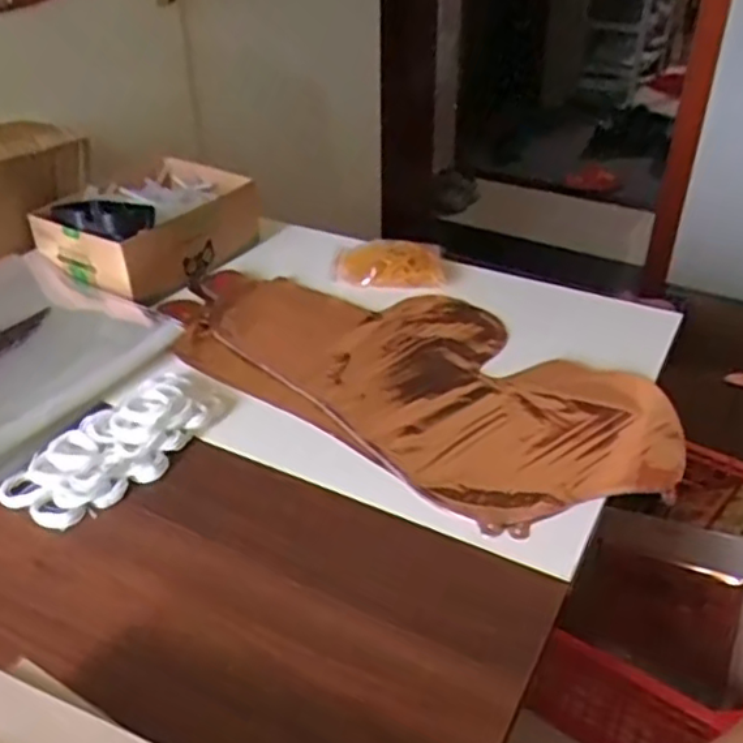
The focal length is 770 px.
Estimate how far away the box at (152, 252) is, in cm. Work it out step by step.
Opposite edges: (56, 266), (253, 181)
True span ≈ 21.1 cm
Span in pixels = √((253 − 56)² + (266 − 181)²) = 215 px
Distance = focal length × true span / span in pixels = 770 × 21.1 / 215 = 75.6 cm
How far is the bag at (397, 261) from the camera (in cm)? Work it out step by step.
Opposite edges: (335, 262), (444, 267)
True span ≈ 10.7 cm
Span in pixels = √((444 − 335)² + (267 − 262)²) = 109 px
Distance = focal length × true span / span in pixels = 770 × 10.7 / 109 = 75.6 cm
